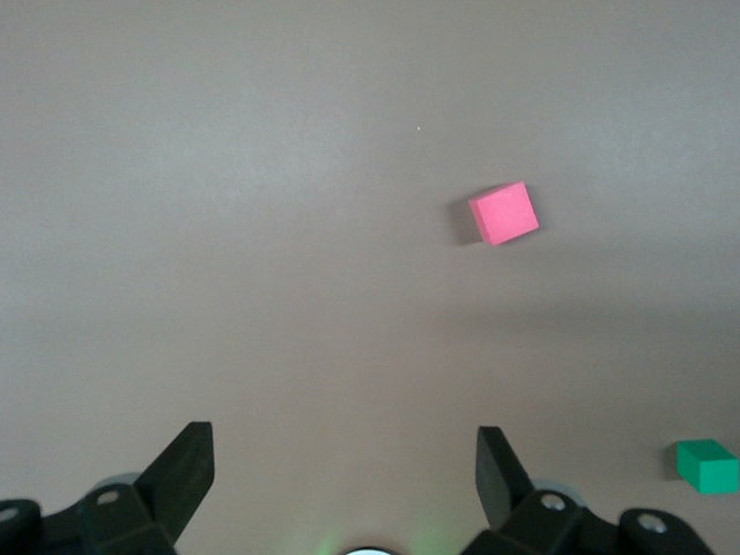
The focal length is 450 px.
Please identify which of pixel [411, 463] and the red cube at [505, 214] is nearest the camera.
Answer: the red cube at [505, 214]
Between the red cube at [505, 214] and pixel [411, 463], how far is it?
Answer: around 391 millimeters
How far does the green cube at [705, 466] lie from the point of view of this shot?
Answer: around 597 millimeters
How far from the camera would you say pixel [148, 41] is?
Answer: around 577 millimeters
How far do you reckon pixel [148, 41] is from the green cube at [705, 466]?
Answer: around 928 millimeters
Find the distance between pixel [468, 96] and the camera.
Answer: around 567 millimeters
Range to pixel [375, 135]?
Answer: around 583 millimeters
